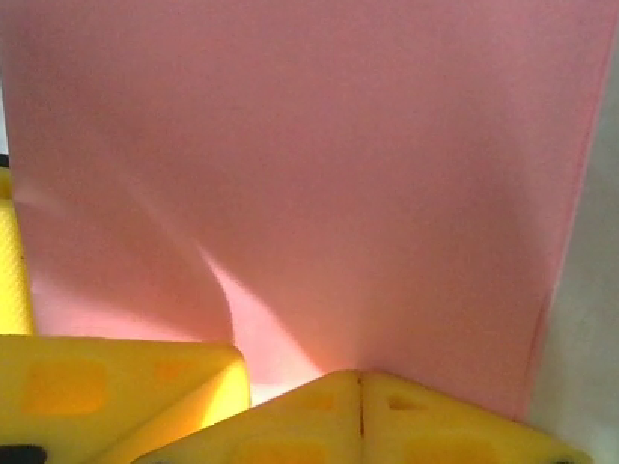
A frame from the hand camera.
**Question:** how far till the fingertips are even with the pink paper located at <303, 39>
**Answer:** 12 mm

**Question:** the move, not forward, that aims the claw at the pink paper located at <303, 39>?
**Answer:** 8 mm left / 54 mm up

